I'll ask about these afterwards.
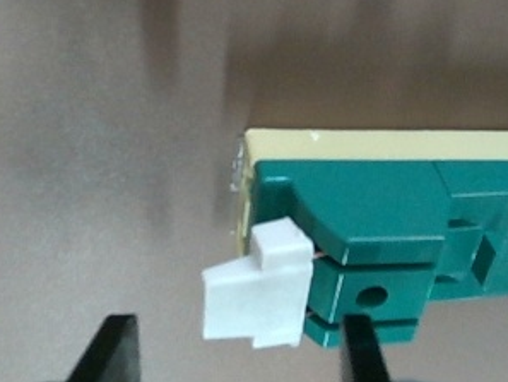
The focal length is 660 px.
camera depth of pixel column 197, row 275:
231 mm
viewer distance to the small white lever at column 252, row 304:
171 mm
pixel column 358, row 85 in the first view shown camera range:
190 mm
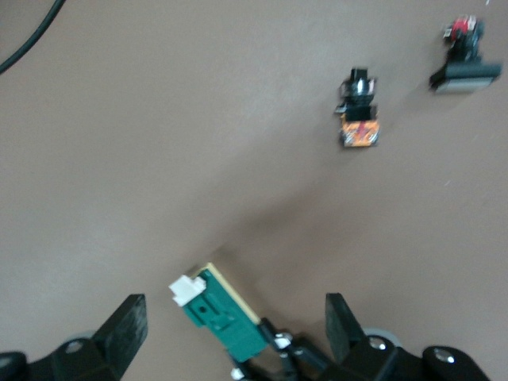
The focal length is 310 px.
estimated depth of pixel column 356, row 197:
348 mm
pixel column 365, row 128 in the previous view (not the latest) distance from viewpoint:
200 mm
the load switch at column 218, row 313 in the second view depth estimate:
344 mm
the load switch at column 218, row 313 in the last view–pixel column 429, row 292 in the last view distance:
250 mm
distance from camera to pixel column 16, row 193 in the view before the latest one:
199 mm
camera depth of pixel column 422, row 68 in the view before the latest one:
189 mm
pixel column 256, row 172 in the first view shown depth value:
182 mm
